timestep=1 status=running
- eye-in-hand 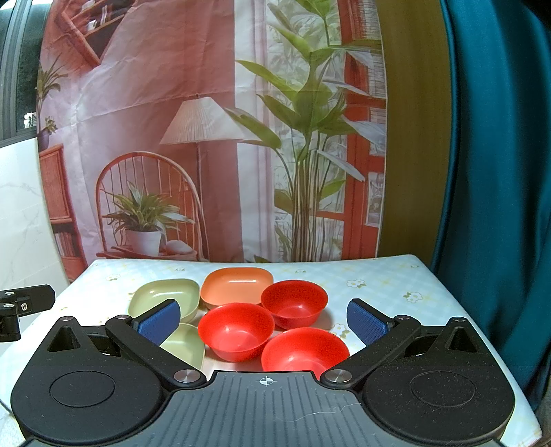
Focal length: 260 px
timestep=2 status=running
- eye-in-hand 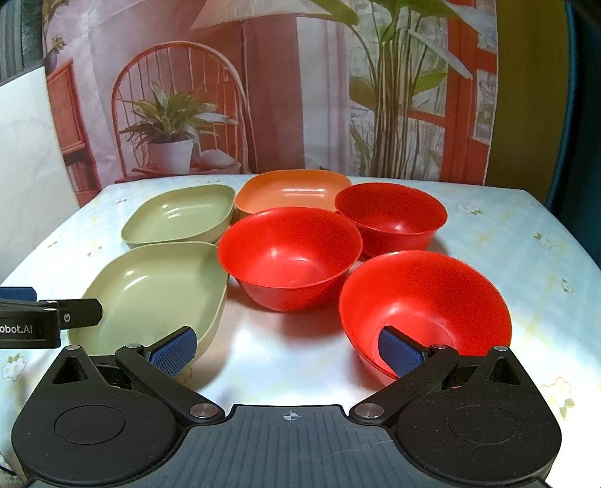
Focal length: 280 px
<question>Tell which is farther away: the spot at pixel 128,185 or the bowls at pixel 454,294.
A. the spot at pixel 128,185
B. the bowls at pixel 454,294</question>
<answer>A</answer>
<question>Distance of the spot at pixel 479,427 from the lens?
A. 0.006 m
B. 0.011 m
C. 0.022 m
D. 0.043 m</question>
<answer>D</answer>
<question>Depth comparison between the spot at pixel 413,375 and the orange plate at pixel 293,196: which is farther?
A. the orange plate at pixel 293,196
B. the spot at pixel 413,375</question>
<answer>A</answer>
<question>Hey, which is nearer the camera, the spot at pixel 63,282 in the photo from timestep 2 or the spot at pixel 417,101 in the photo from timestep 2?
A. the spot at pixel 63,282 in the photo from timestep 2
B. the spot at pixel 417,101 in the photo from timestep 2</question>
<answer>A</answer>
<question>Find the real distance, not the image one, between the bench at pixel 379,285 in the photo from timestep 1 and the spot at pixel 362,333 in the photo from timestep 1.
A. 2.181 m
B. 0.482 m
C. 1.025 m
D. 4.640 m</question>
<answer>B</answer>
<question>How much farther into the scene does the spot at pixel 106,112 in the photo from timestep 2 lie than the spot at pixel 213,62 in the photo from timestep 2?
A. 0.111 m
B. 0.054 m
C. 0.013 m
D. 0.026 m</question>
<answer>A</answer>
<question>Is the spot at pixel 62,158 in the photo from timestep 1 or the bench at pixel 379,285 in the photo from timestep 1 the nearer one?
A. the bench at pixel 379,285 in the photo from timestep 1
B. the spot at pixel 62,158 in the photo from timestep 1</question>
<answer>A</answer>
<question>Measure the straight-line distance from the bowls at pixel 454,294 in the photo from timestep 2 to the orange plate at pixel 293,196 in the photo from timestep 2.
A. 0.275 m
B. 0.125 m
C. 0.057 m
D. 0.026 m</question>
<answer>A</answer>
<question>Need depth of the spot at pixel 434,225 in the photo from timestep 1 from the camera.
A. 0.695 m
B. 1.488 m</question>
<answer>A</answer>
